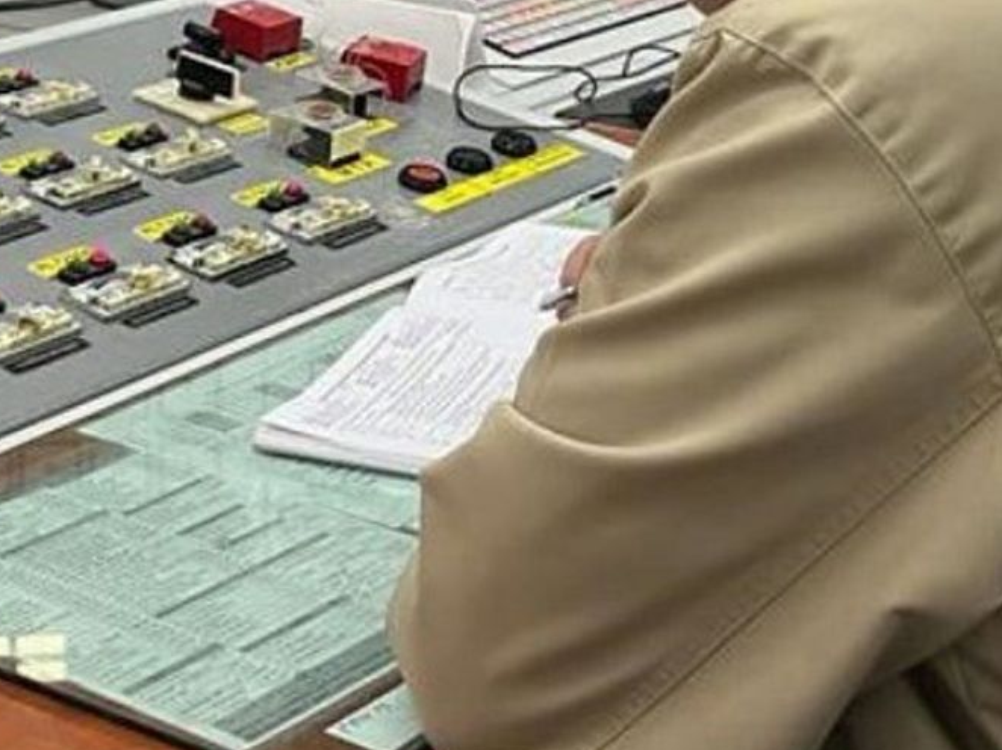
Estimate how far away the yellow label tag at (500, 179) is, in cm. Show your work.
Endpoints: (420, 208), (581, 149)
Actual size ≈ 14.9 cm
Apparent size = √((581 − 420)² + (208 − 149)²) = 171 px
Focal length ≈ 2460 px
Distance = focal length × actual size / apparent size = 2460 × 14.9 / 171 = 214.4 cm
